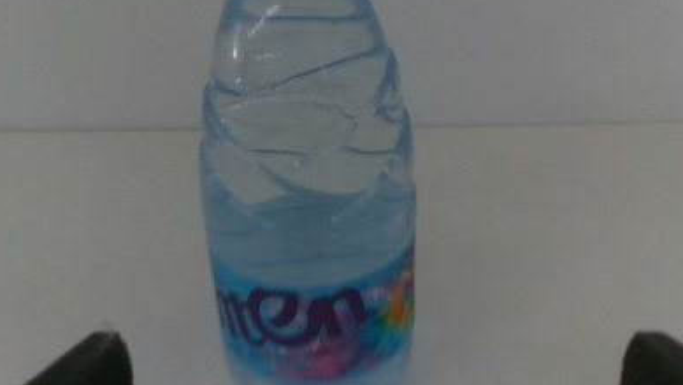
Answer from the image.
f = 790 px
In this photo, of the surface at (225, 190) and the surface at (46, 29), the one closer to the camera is the surface at (225, 190).
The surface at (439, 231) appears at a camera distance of 36.7 cm.
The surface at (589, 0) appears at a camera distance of 42.5 cm.
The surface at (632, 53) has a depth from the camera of 44.2 cm.
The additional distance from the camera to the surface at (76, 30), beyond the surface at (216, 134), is 21.5 cm.
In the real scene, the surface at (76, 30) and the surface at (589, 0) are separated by 27.9 cm, point to point.
